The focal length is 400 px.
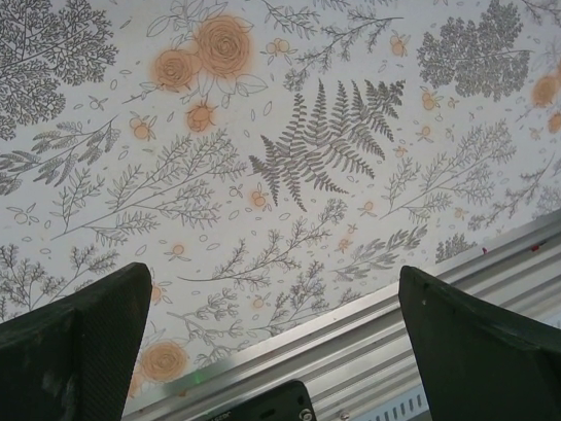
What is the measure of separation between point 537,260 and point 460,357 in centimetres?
45.1

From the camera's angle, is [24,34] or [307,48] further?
[307,48]

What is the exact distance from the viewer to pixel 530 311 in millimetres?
490

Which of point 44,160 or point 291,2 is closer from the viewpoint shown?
point 44,160

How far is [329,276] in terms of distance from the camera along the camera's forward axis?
0.385 m

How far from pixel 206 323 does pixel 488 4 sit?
0.388 meters

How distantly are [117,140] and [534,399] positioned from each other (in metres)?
0.293

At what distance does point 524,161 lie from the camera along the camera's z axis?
1.420 feet

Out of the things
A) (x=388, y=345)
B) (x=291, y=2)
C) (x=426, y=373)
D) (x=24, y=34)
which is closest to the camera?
(x=426, y=373)

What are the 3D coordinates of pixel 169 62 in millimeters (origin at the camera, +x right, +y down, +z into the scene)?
(-83, -110, 299)

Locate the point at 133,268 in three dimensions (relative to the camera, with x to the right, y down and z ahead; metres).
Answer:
(-0.049, 0.019, 0.132)

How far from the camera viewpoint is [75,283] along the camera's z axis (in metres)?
0.310

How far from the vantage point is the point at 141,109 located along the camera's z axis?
0.983 ft

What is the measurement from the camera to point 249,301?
1.189 feet

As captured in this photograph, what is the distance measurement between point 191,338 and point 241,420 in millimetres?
99

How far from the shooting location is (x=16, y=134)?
0.276 meters

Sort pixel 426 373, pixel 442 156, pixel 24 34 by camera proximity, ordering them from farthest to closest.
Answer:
pixel 442 156 > pixel 24 34 > pixel 426 373

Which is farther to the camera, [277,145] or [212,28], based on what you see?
[277,145]

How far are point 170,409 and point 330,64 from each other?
0.337 metres

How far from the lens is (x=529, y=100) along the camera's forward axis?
0.418 metres

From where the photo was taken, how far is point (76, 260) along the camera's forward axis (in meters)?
0.306

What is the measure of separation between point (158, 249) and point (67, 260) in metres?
0.068

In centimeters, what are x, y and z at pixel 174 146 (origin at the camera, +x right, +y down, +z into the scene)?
(-8.3, -5.0, 31.3)
